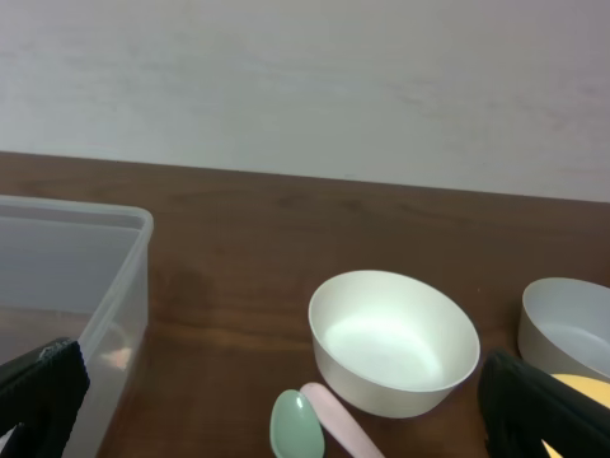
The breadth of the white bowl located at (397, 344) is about 117 millimeters.
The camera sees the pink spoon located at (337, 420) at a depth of 271 millimeters.
